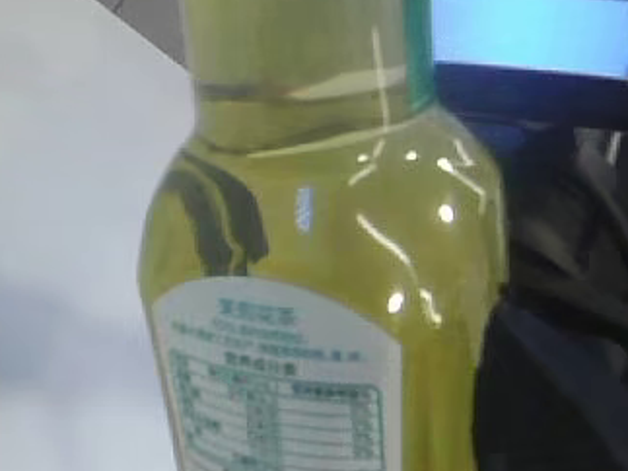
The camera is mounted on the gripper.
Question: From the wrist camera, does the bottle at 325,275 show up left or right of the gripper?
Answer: Right

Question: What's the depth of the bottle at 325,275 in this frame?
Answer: 4.9 in

